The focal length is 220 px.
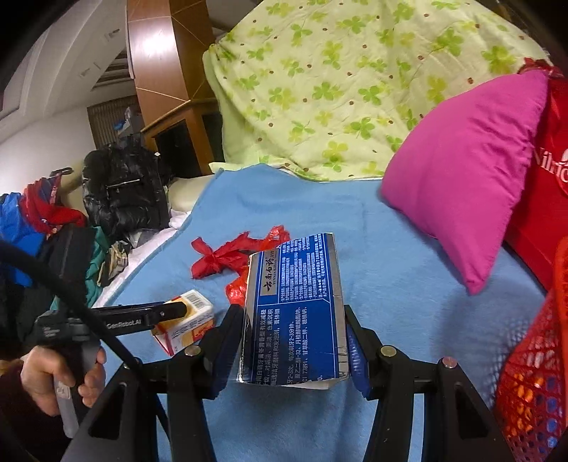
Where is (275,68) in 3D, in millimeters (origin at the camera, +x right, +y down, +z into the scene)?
(-54, -816, 726)

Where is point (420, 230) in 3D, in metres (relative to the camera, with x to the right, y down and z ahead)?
(0.237, -0.037, 0.339)

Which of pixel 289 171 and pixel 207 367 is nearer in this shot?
pixel 207 367

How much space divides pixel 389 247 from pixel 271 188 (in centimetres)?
40.4

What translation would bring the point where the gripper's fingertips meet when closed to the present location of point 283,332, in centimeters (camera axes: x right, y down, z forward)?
(-0.3, 0.4, -2.7)

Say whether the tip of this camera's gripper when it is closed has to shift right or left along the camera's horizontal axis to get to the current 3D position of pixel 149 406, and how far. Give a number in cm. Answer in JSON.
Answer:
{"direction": "left", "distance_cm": 5.2}

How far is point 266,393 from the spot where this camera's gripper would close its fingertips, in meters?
0.126

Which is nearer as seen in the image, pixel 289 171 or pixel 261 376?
pixel 261 376

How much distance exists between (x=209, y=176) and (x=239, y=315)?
0.900m

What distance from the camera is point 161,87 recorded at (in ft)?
2.385

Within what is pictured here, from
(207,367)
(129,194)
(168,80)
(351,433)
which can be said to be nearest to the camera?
(207,367)

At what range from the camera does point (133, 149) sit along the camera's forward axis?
30.98 inches

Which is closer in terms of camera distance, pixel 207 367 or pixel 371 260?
pixel 207 367

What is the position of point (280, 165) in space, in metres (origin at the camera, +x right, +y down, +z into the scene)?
(-0.024, -0.286, 0.696)

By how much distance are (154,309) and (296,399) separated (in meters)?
0.164

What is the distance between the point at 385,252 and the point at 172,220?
2.250ft

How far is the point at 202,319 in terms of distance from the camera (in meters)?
0.246

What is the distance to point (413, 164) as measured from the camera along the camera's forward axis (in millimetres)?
323

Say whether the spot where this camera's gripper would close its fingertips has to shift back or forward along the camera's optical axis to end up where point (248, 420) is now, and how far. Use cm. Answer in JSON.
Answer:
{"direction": "forward", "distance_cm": 3.7}

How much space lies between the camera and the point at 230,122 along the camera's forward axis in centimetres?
92.7

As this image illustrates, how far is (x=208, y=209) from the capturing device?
63.6cm

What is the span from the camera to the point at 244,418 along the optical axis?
0.168m

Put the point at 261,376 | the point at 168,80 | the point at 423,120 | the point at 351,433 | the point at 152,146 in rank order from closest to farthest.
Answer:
the point at 261,376
the point at 351,433
the point at 423,120
the point at 168,80
the point at 152,146

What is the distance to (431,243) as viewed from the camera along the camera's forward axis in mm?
304

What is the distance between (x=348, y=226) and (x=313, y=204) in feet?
0.464

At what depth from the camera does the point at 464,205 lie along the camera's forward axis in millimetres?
215

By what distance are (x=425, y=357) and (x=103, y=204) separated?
90.3 cm
